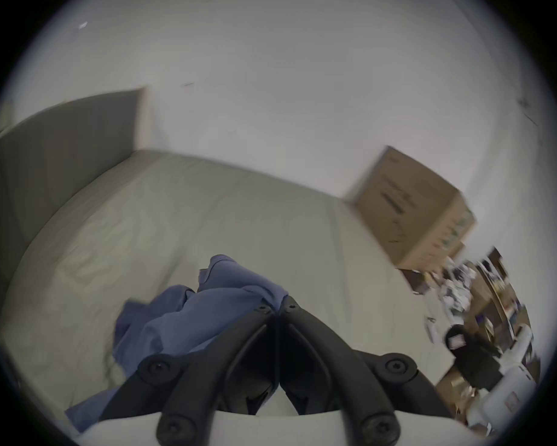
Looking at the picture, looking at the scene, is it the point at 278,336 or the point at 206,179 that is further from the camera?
the point at 206,179

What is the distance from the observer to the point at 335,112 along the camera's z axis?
2.606ft

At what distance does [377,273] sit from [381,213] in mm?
437

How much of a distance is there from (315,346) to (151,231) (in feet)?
1.657

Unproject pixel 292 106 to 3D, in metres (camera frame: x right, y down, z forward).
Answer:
(0.076, -0.609, 0.765)

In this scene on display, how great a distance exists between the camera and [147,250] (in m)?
0.350

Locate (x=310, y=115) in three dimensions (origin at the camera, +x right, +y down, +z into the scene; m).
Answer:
(0.174, -0.578, 0.803)

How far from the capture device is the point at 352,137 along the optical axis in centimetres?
89.0

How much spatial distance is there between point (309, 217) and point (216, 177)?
47.0cm

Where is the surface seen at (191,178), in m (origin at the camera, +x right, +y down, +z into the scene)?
(-0.383, -0.197, 0.678)

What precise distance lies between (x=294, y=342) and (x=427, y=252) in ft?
3.218

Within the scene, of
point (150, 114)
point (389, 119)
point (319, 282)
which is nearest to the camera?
point (319, 282)

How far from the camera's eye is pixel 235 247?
1.569 feet

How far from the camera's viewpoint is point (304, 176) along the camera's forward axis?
1.026 m

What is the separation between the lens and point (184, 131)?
76.4cm

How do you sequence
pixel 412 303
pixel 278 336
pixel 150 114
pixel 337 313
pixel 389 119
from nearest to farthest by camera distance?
pixel 278 336 < pixel 337 313 < pixel 412 303 < pixel 150 114 < pixel 389 119

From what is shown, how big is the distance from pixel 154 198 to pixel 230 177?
387 millimetres

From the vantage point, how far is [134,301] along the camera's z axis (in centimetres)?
24.8

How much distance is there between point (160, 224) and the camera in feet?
1.411

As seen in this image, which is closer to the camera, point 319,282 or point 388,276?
point 319,282

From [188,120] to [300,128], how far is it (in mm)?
608

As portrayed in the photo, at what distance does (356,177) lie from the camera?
41.93 inches

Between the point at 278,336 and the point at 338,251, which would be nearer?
the point at 278,336
